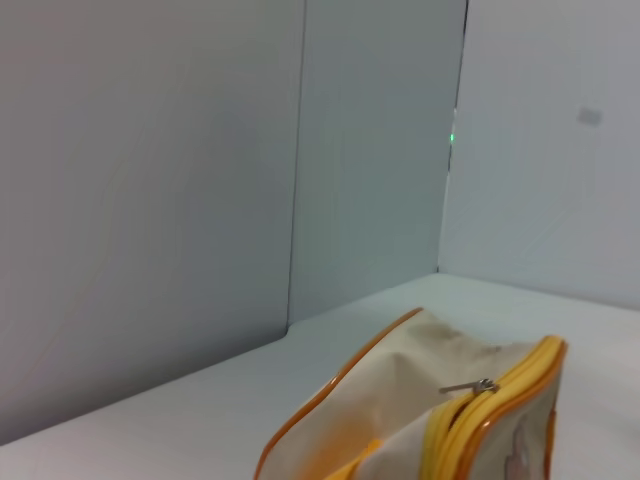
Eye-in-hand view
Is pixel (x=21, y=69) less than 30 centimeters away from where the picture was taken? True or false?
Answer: false
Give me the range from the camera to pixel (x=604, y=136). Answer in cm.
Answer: I'd say 87.3 centimeters.
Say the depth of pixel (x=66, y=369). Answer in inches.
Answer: About 19.1 inches from the camera.
